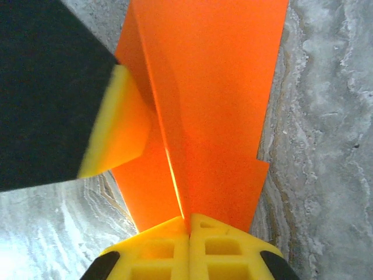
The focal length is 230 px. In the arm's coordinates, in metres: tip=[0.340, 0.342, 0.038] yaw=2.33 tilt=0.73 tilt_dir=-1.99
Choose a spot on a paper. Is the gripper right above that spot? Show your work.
Paper: pixel (215, 88)
Going straight down, the gripper lands at: (200, 221)
Gap right in the picture ≈ 0.012 m
Gap up in the picture ≈ 0.065 m
Picture right, in the arm's axes = (cos(yaw), sin(yaw)) = (cos(2.33), sin(2.33)) = (-0.688, 0.725)
Picture up, in the arm's axes = (-sin(yaw), cos(yaw)) = (-0.725, -0.688)
Move = gap right × picture right + gap up × picture up = 0.012 × (-0.688, 0.725) + 0.065 × (-0.725, -0.688) = (-0.055, -0.036) m
New position = tip + move = (0.340, 0.342) + (-0.055, -0.036) = (0.285, 0.306) m
Distance to move = √((-0.055)² + (-0.036)²) = 0.066 m
Lined up (within 0.02 m)? 0.066 ≥ 0.02, so no
